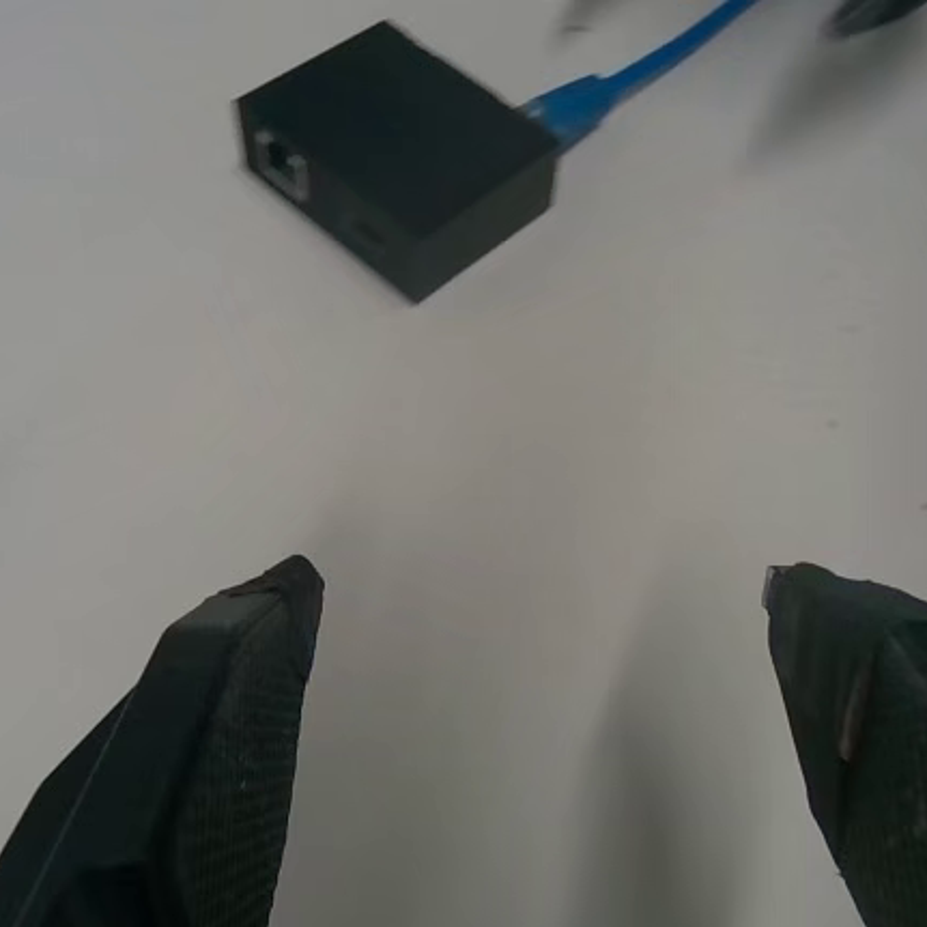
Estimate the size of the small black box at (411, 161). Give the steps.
True size ~ 5.8 cm
Endpoints: (297, 69), (506, 238)
Size in the image = sqrt((506 - 297)**2 + (238 - 69)**2) = 269 px
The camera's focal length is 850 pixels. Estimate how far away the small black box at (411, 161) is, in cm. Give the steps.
Depth = focal length * true size / size in the image = 850 * 5.8 / 269 = 18.3 cm
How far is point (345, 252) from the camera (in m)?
0.188
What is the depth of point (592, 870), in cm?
13.1
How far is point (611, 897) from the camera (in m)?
0.130
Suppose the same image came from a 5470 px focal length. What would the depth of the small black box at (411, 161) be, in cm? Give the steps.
Depth = focal length * true size / size in the image = 5470 * 5.8 / 269 = 117.9 cm
